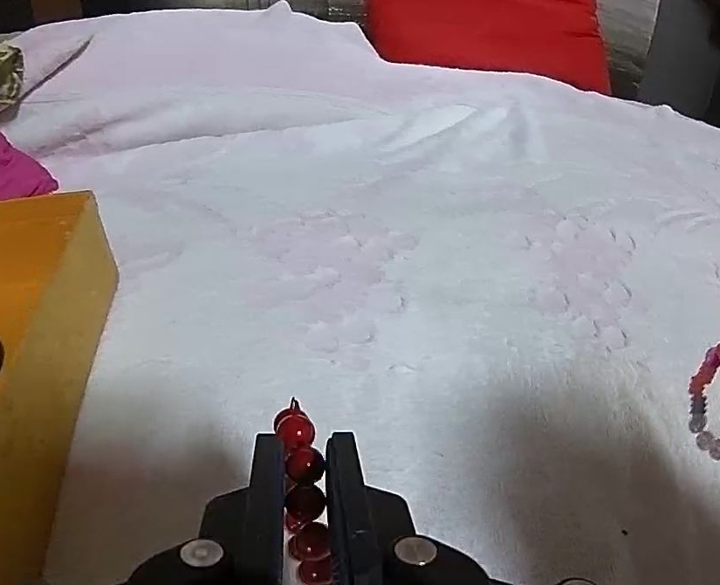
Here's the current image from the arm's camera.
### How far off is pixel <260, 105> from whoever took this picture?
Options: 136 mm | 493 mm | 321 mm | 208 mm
493 mm

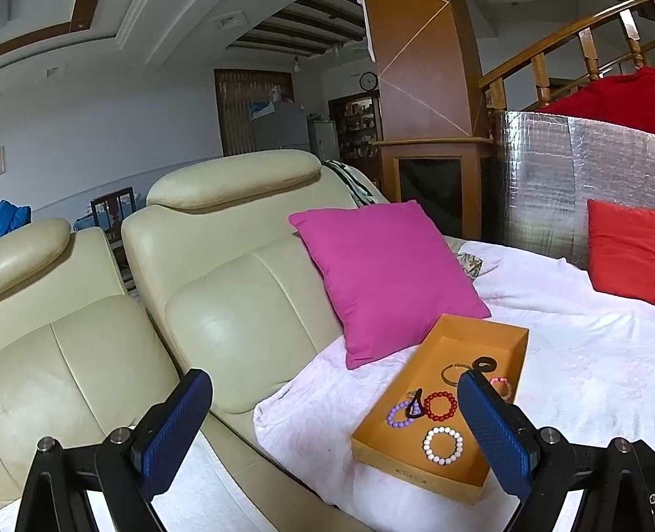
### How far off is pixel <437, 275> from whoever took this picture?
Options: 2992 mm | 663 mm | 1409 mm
663 mm

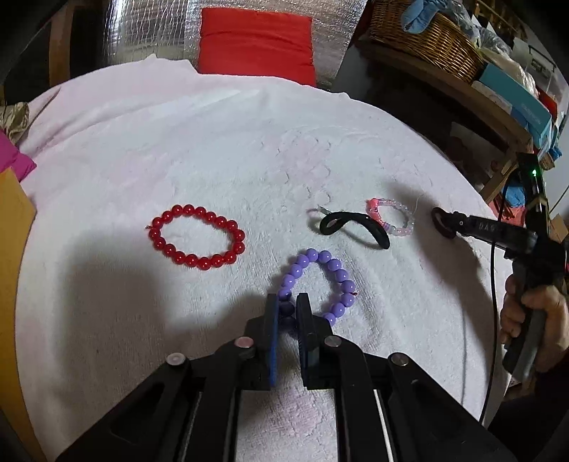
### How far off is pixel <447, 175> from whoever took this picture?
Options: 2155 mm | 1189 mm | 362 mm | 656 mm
362 mm

